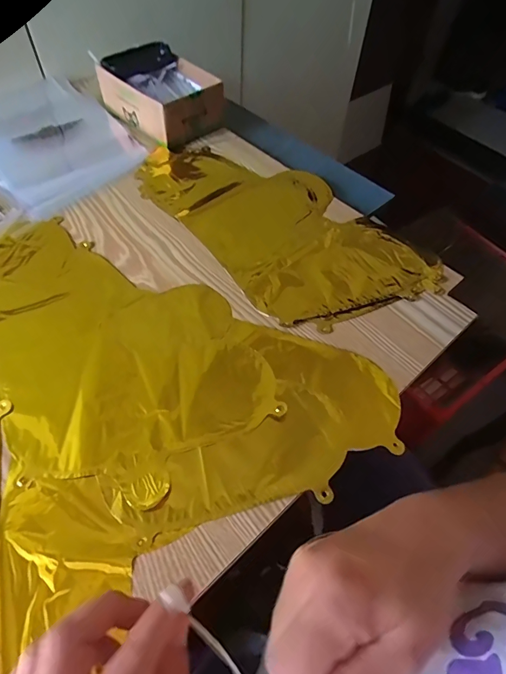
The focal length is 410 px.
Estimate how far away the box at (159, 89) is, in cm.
66.9
